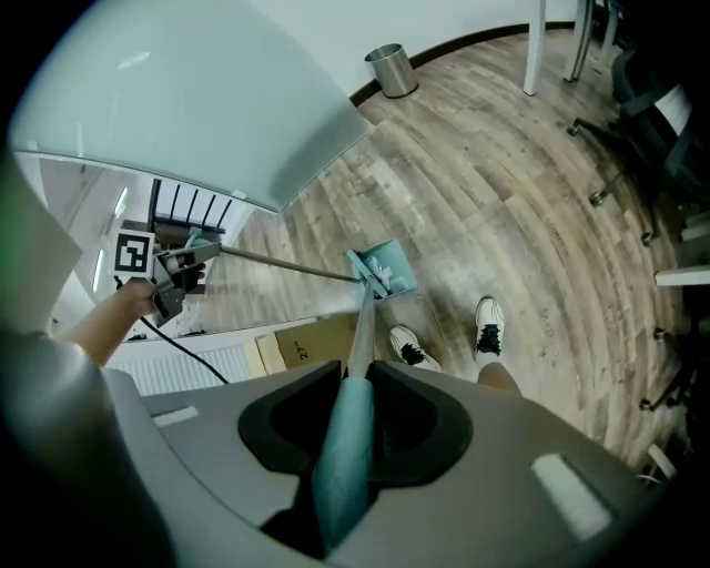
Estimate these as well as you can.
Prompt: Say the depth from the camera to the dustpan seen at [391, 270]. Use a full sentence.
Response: From the lens, the dustpan seen at [391, 270] is about 73.6 cm away.

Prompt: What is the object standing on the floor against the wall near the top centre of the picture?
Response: It is a metal waste bin.

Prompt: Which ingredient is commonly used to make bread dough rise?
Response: Yeast

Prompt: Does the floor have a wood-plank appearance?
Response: Yes, the floor has a wood-plank appearance.

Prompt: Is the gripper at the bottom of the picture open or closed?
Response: The gripper is closed around a teal handle.

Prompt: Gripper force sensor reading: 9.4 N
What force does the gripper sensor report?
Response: 9.4 N

